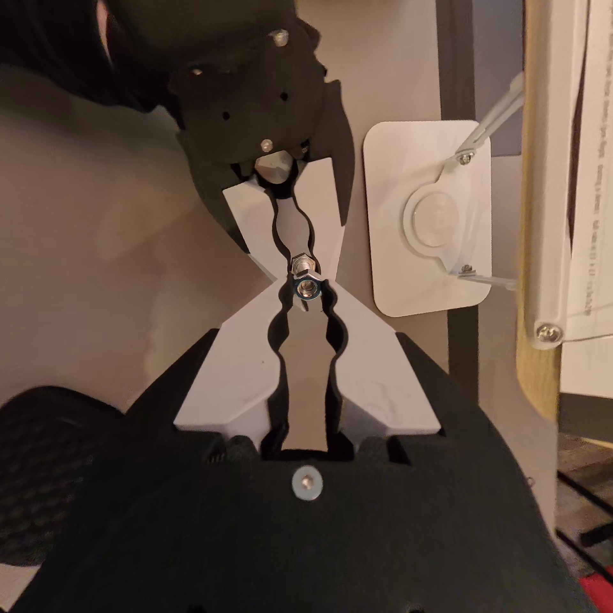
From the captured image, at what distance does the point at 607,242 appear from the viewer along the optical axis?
0.471 ft

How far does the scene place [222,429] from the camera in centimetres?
6.3

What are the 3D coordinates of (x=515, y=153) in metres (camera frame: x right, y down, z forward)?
(0.270, -0.198, 0.332)

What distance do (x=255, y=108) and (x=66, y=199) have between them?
0.240 m

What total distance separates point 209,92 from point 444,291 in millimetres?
319

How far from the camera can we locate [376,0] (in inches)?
11.02

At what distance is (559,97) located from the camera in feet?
0.440

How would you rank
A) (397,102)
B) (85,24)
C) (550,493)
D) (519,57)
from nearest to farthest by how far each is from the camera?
1. (85,24)
2. (397,102)
3. (519,57)
4. (550,493)

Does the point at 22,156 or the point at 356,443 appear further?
the point at 22,156

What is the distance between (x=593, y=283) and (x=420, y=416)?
0.540ft

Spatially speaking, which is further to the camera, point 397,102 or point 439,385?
point 397,102

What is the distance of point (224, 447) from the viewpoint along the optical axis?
63mm

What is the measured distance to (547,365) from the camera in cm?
17.2

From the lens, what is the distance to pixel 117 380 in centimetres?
27.6

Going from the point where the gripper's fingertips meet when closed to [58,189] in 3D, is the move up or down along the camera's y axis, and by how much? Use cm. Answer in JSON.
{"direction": "up", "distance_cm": 9.8}

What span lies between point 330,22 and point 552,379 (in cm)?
39.0

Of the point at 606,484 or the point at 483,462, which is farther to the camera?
the point at 606,484

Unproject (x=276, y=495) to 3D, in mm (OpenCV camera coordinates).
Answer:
(-6, 35, 48)

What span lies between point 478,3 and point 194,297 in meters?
0.473

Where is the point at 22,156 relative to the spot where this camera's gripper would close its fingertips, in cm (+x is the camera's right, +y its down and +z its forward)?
(-26.4, -12.5, 8.6)

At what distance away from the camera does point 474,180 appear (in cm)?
32.1

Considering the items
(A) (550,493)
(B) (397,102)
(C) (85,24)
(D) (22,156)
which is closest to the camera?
(C) (85,24)

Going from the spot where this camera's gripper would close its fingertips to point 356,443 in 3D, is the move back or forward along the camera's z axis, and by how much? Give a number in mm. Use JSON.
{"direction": "back", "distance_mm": 77}

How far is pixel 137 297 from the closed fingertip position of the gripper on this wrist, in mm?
214

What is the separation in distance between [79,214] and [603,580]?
2.873 meters

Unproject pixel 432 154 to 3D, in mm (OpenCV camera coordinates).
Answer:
(150, -182, 308)

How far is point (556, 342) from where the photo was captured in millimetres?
152
